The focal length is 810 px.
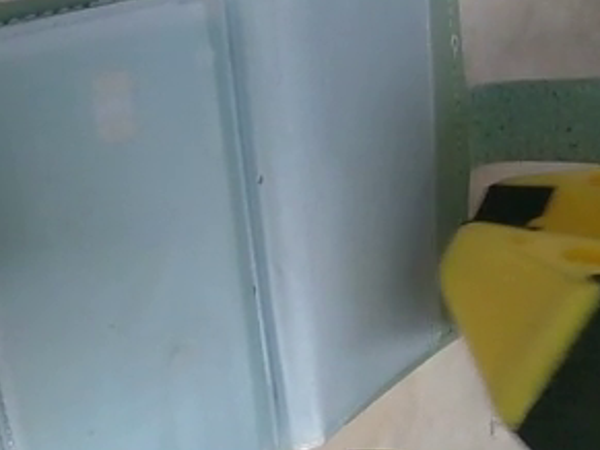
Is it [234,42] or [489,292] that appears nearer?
[234,42]

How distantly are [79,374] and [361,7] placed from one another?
95 millimetres

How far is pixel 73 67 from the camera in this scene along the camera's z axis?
12.0 centimetres

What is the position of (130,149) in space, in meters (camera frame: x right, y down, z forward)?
(-0.028, -0.012, 0.130)

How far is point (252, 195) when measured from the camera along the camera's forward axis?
15.5 centimetres

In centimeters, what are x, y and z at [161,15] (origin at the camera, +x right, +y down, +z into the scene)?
(-2.3, -3.5, 13.2)

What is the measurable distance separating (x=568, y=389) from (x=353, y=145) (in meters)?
0.06

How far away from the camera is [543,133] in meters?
0.21

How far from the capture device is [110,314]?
0.13 metres

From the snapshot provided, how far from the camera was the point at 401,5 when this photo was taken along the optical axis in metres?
0.18

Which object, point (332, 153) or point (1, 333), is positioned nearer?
point (1, 333)

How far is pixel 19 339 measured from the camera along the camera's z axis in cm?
11.9

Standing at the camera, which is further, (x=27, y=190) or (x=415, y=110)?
(x=415, y=110)

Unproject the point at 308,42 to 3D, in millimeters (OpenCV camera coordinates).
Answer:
(1, -36, 160)

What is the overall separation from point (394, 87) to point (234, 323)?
0.07 metres

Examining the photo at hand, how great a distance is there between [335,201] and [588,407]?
6.0 cm

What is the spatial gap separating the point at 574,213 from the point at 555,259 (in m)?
0.05

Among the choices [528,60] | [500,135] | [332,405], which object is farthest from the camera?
[528,60]

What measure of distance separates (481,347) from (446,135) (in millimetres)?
55

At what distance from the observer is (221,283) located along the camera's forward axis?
0.496ft

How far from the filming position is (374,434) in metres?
0.21

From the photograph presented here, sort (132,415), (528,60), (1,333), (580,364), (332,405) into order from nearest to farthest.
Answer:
(1,333) < (132,415) < (580,364) < (332,405) < (528,60)

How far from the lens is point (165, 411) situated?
143 millimetres
